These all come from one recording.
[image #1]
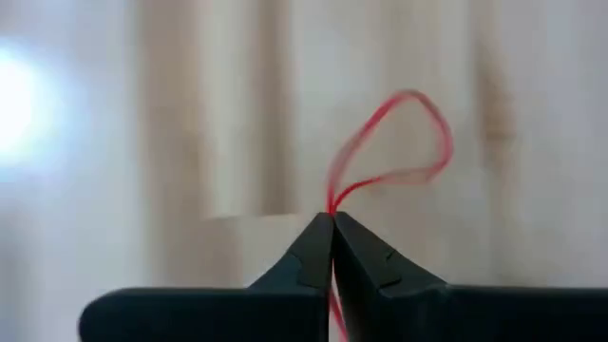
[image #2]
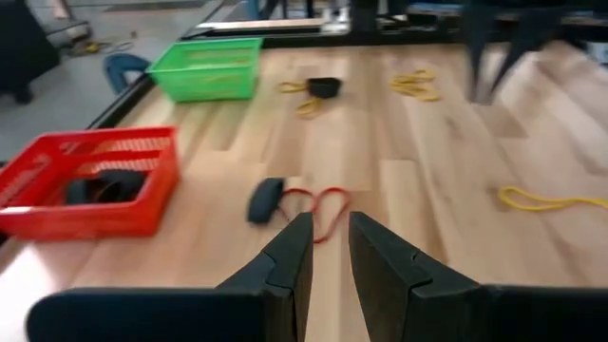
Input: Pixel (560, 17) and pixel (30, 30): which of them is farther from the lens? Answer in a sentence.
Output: Pixel (30, 30) is further.
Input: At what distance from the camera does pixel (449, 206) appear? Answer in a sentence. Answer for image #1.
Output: Its depth is about 14.4 centimetres.
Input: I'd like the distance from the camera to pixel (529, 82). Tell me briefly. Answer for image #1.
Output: About 14.3 centimetres.
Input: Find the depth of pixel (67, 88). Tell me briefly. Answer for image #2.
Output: 264.1 centimetres.
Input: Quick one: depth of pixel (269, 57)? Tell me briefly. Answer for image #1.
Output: Roughly 15.8 centimetres from the viewpoint.
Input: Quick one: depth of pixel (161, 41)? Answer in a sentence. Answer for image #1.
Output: It's 16.6 centimetres away.
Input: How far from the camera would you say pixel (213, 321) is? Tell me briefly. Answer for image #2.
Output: 3.6 centimetres or so.
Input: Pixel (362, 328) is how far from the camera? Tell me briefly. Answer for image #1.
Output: Roughly 7.0 centimetres.
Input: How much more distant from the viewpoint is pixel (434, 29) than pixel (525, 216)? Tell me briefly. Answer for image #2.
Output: 29.7 centimetres behind.
